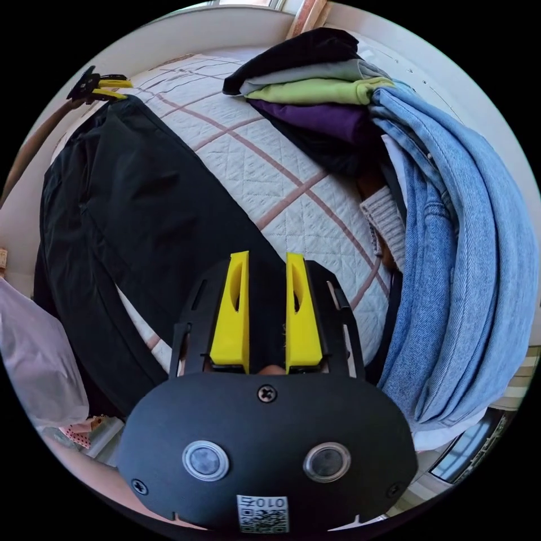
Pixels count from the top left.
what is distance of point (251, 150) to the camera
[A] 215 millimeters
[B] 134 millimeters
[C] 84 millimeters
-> A
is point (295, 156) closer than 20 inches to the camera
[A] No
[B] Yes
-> B
